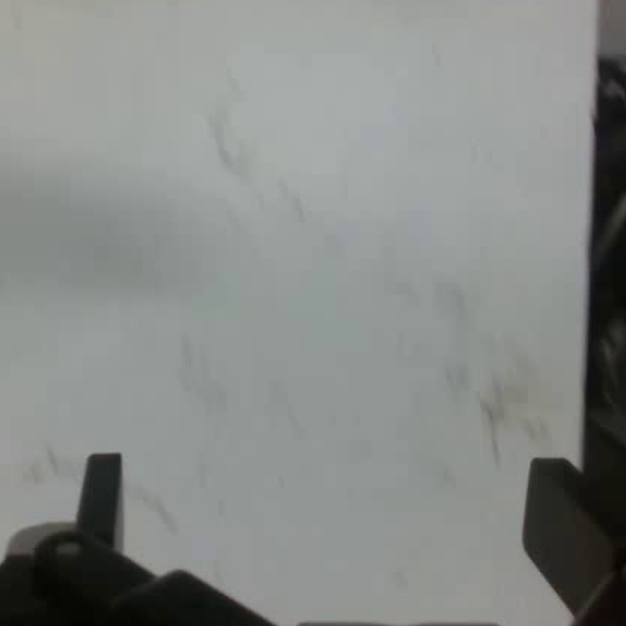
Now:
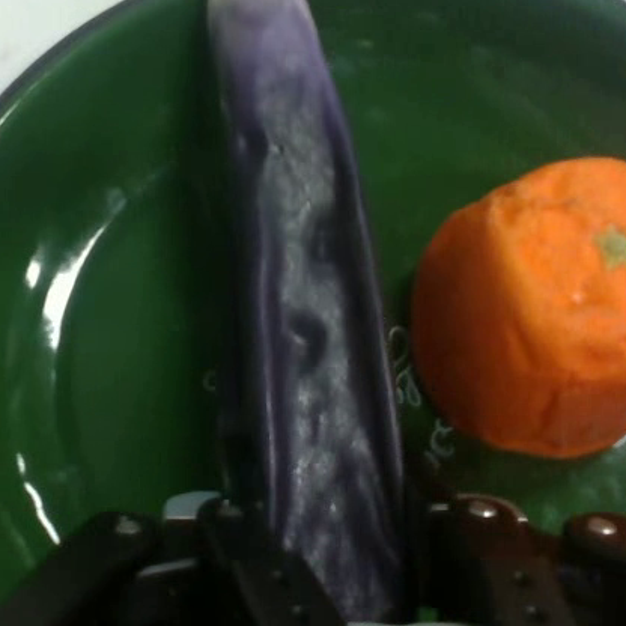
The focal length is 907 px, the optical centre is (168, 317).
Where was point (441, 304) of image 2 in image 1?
out of view
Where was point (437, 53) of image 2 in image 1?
out of view
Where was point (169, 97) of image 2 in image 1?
out of view
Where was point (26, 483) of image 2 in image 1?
out of view
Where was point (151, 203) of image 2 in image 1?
out of view
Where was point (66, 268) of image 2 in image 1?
out of view
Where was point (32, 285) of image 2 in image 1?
out of view
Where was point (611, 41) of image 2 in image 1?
out of view
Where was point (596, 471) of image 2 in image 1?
out of view
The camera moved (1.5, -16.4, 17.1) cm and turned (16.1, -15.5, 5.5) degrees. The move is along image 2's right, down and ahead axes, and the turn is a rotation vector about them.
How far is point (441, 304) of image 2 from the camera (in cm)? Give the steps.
Match in image 1: out of view, so can't triangulate
Depth ≈ 21.4 cm
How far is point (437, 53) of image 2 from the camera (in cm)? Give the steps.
Match in image 1: out of view, so can't triangulate
Depth ≈ 26.0 cm
